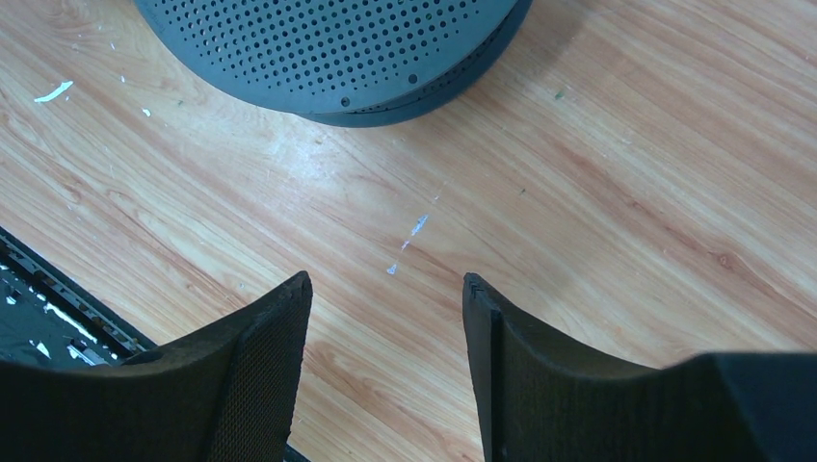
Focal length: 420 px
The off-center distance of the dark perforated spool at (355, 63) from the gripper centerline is 0.015 m left.
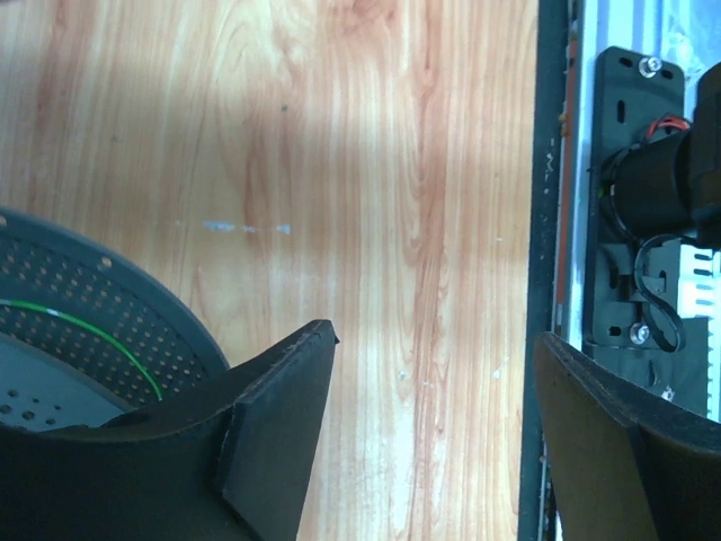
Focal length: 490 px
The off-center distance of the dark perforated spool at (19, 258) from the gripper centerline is 0.134 m left.
